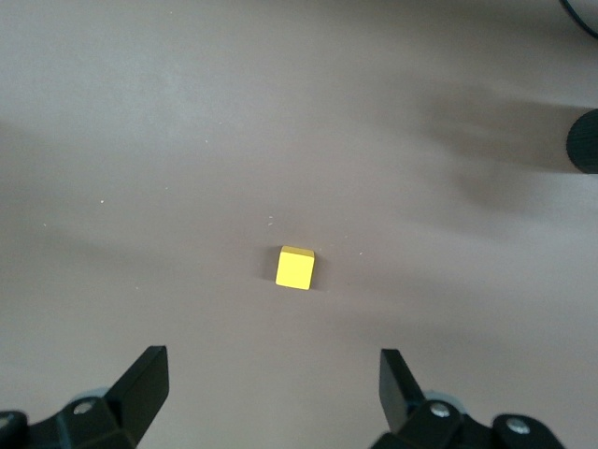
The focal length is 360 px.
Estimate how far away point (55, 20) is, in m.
0.523
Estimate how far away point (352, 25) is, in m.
0.515
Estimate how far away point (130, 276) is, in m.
0.576
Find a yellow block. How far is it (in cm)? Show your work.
Pixel: (295, 262)
Edge pixels: (278, 265), (312, 270)
Apparent span = sqrt((312 - 278)^2 + (270 - 265)^2) = 34 px
Physical span: about 5.0 cm
Distance = focal length * physical span / apparent span = 360 * 5.0 / 34 = 52.9 cm
